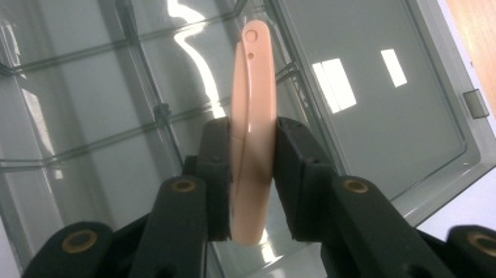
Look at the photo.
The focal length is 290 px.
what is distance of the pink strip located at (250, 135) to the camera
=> 0.086 m
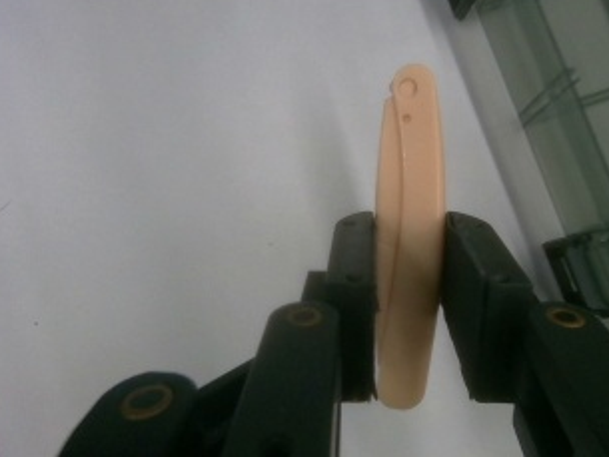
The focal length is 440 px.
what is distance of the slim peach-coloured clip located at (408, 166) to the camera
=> 0.084 m
